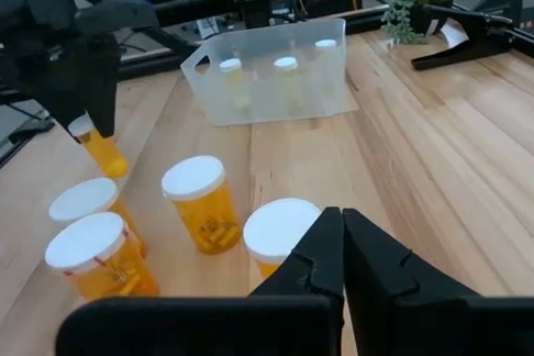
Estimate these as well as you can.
Q: To reach the white cap at pixel (282, 219), which way would the bottle cap at pixel (89, 197) need to slide across the image, right or left?
A: right
Q: After a forward step of 12 cm, would the gripper's fingertips sit beyond the white cap at pixel (282, 219)? True or false?
A: true
